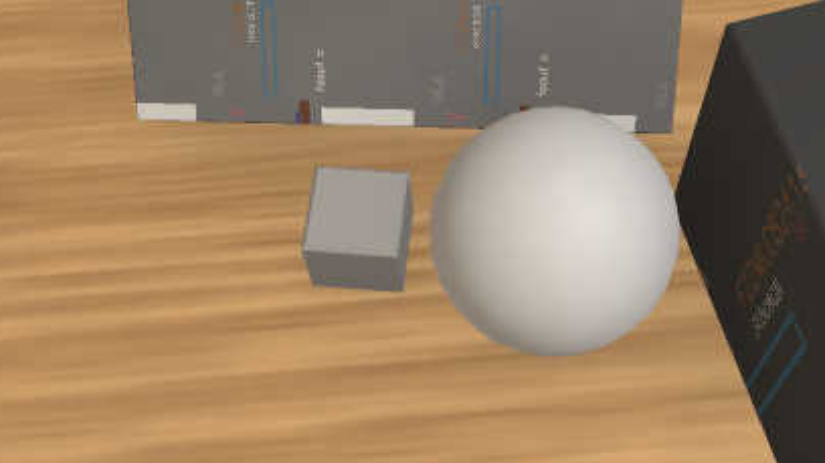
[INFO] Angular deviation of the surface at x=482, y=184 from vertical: 54°
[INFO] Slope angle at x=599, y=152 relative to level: 22°
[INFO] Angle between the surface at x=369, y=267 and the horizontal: 90°
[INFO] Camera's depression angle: 64°
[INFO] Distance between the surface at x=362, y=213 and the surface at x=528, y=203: 5.2 centimetres
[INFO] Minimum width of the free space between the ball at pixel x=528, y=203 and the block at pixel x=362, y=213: 0.8 centimetres
